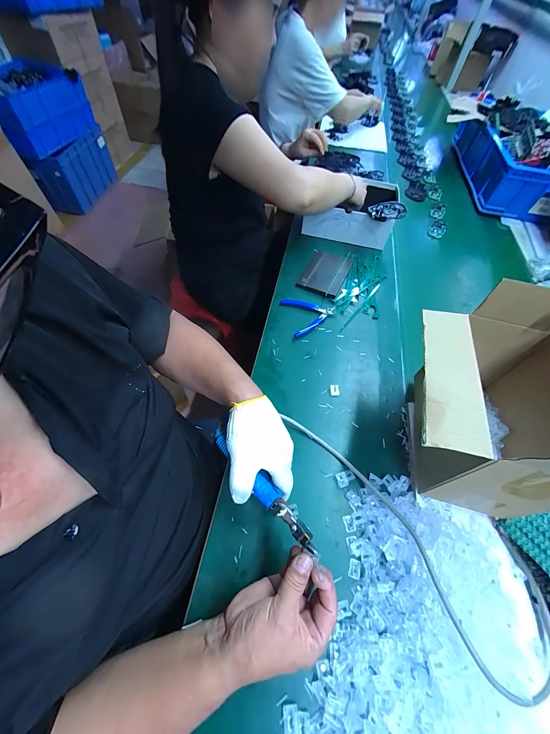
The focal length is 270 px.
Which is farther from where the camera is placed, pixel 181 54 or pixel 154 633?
pixel 181 54

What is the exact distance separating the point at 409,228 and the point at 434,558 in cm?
89.1

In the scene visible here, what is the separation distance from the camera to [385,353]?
0.560 m

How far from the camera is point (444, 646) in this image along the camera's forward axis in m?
0.297

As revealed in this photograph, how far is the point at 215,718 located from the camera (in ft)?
0.963

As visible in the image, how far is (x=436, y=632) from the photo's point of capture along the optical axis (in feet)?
0.998

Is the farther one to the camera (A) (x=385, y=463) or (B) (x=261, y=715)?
(A) (x=385, y=463)

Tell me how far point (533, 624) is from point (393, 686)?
0.206 metres

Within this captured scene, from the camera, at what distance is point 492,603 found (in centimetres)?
32.0

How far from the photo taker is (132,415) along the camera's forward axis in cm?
27.1

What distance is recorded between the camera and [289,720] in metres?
0.291

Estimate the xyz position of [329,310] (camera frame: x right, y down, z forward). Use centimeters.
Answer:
(12.3, -12.8, 61.0)

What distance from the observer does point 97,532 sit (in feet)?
0.777

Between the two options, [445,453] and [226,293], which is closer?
[445,453]

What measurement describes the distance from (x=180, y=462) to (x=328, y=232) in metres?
0.674

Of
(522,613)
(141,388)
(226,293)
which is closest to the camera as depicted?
(141,388)

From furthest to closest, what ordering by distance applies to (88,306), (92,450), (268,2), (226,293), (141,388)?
(226,293) → (268,2) → (141,388) → (88,306) → (92,450)

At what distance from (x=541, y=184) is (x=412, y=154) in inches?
20.31

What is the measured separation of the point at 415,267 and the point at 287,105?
78.3 centimetres

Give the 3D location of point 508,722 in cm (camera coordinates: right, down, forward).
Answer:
(23.1, 35.4, 26.4)

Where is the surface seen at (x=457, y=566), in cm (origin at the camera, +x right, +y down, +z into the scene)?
(22.6, 24.8, 33.1)

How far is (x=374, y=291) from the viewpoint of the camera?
2.158ft

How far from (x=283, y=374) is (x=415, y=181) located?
3.364ft
